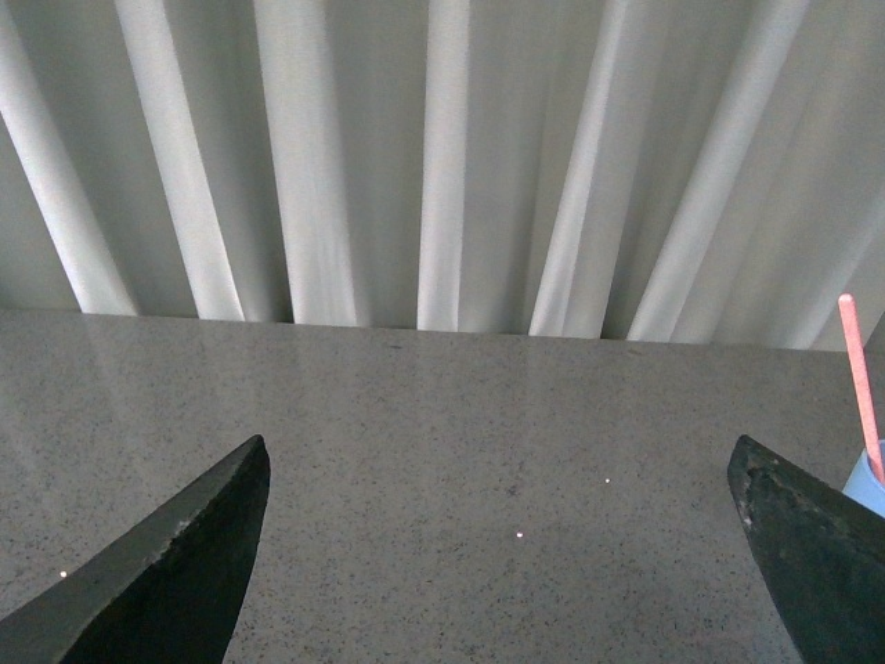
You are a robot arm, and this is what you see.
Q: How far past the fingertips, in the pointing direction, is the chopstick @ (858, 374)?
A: 17.4 cm
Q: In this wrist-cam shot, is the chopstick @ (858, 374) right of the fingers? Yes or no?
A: yes
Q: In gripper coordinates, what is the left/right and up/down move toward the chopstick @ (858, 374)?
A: 22.1 cm to the right / 9.8 cm down
